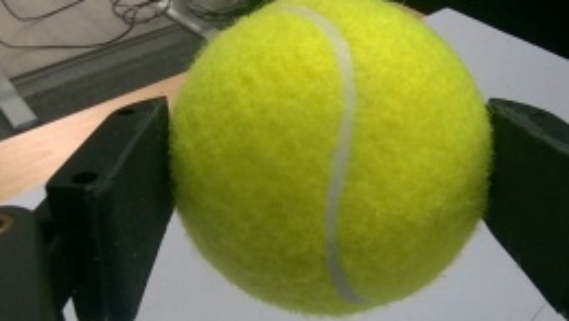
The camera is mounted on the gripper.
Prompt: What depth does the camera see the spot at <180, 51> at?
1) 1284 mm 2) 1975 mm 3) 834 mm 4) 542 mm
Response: 2)

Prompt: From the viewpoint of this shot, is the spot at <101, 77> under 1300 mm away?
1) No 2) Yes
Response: 1)

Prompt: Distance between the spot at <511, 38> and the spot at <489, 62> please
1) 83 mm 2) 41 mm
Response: 1)

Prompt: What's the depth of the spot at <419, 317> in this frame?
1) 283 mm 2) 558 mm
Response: 1)

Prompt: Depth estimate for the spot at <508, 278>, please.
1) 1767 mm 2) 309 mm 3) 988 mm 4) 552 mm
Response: 2)

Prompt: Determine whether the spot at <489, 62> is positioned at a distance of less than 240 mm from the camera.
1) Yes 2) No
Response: 2)

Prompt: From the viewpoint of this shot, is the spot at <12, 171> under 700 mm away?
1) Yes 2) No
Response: 1)

